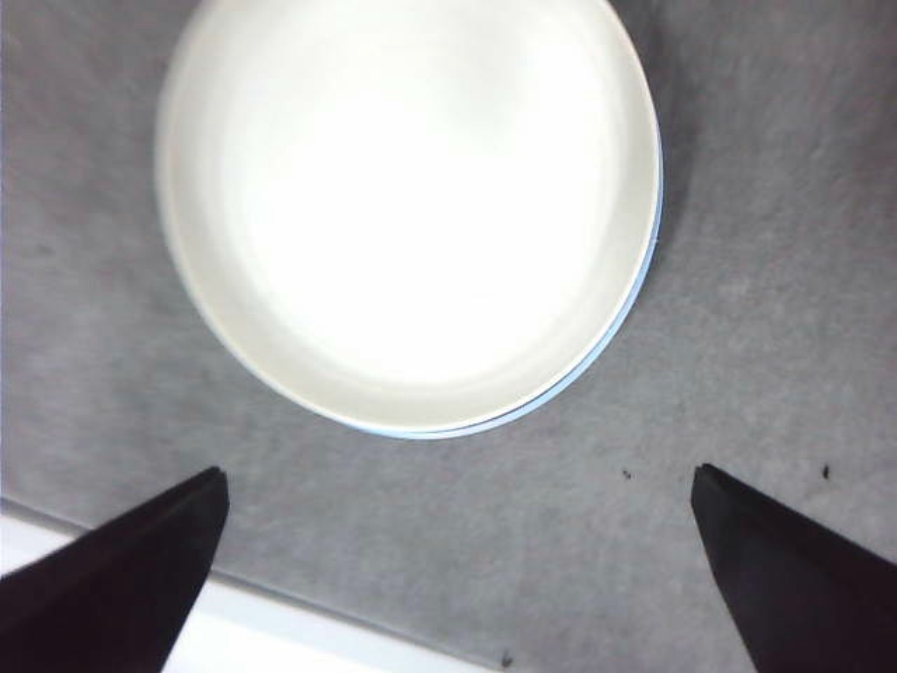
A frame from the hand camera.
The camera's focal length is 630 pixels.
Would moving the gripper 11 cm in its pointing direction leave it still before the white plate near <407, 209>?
yes
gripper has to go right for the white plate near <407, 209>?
no
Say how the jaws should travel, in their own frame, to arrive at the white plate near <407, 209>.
2.4 cm to the left, 2.3 cm up, 17.5 cm forward
